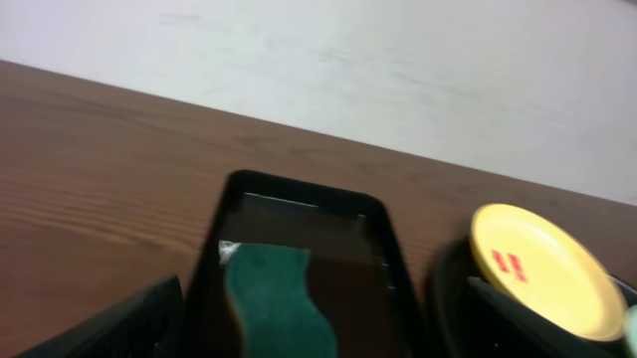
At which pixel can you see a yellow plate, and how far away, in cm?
542,268, 40.5 centimetres
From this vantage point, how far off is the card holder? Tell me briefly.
I don't see any card holder in this image.
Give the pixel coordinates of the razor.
I can't find the razor in this picture.
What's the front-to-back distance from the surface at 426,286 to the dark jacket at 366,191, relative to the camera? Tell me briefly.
The camera can't see the dark jacket from here.
